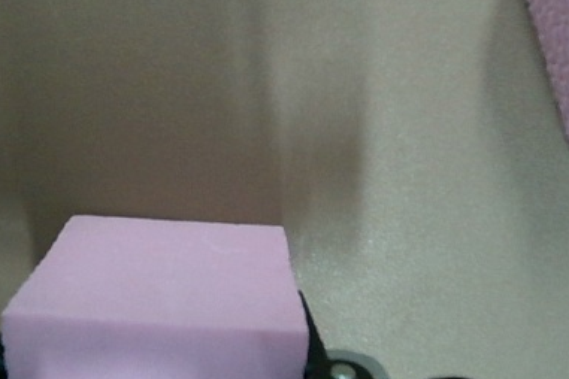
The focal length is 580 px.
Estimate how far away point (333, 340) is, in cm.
17.4
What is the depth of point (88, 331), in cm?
11.1
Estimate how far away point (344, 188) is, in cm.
16.6
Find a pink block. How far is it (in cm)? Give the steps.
Position in the image: (156, 334)
Opposite edges: (5, 342), (306, 342)
Size in the image = 306 - 5 = 301 px
Actual size ≈ 5.9 cm
Depth = focal length * actual size / size in the image = 580 * 5.9 / 301 = 11.4 cm
